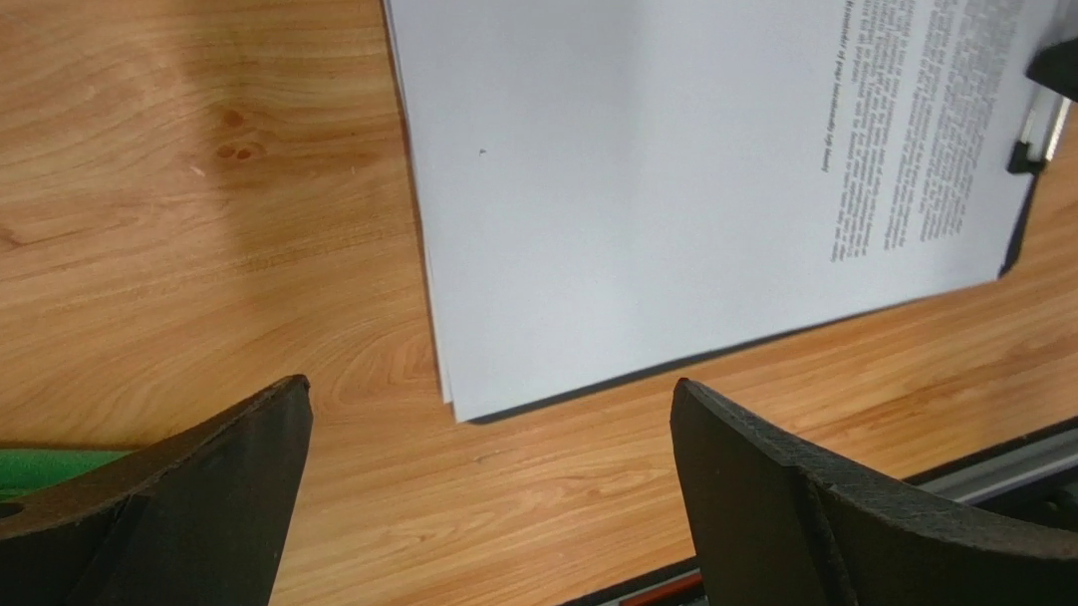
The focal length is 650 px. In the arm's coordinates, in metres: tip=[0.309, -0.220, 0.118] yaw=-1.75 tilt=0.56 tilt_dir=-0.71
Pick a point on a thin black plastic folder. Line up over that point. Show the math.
Thin black plastic folder: pixel (734, 135)
Where the gripper would land: (406, 259)
Gap right in the picture ≈ 0.134 m
Gap up in the picture ≈ 0.042 m
Picture right, in the arm's axes = (cos(yaw), sin(yaw)) = (cos(-1.75), sin(-1.75)) = (-0.178, -0.984)
Picture up, in the arm's axes = (-sin(yaw), cos(yaw)) = (0.984, -0.178)
Move = gap right × picture right + gap up × picture up = 0.134 × (-0.178, -0.984) + 0.042 × (0.984, -0.178) = (0.017, -0.139) m
Goal = tip + move = (0.309, -0.220) + (0.017, -0.139) = (0.326, -0.359) m
Distance to move = √(0.017² + (-0.139)²) = 0.140 m
Lined up already (within 0.02 m)? 0.140 ≥ 0.02, so no
